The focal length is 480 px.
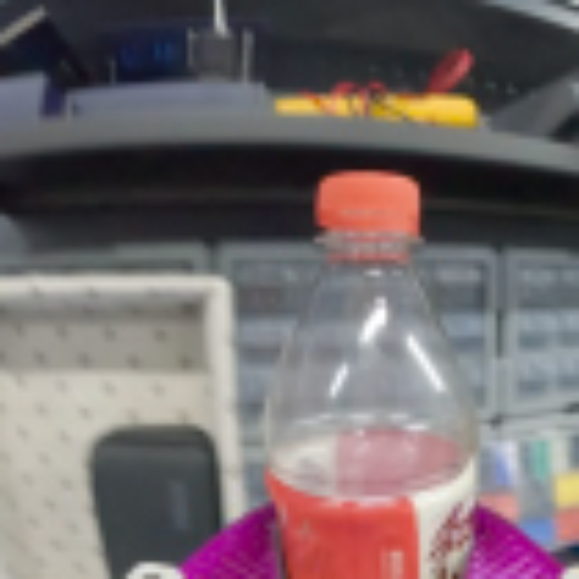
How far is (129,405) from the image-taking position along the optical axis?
406 mm

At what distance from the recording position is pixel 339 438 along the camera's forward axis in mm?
97

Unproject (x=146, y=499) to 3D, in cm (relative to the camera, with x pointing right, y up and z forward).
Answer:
(-11.4, -15.6, 33.1)

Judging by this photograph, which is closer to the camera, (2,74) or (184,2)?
(2,74)

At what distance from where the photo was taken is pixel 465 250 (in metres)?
0.456

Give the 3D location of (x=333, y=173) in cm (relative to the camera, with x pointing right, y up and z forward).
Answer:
(3.7, 10.4, 42.2)

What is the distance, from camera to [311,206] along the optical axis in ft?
2.154

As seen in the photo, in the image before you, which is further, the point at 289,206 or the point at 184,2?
the point at 289,206

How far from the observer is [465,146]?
12.42 inches

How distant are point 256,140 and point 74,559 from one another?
0.430 metres

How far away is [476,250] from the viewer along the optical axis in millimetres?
457

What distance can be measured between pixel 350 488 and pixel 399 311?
0.132ft

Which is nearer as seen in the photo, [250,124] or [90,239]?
[250,124]

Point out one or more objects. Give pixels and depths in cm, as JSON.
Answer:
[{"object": "pale speaker-like box", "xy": [52, 438], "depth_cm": 39.9}]

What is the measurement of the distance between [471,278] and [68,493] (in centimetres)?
45.4

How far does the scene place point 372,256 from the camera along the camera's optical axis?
0.355ft

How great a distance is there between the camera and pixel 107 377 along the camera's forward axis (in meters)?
0.404

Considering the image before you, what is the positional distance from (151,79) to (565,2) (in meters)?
0.760
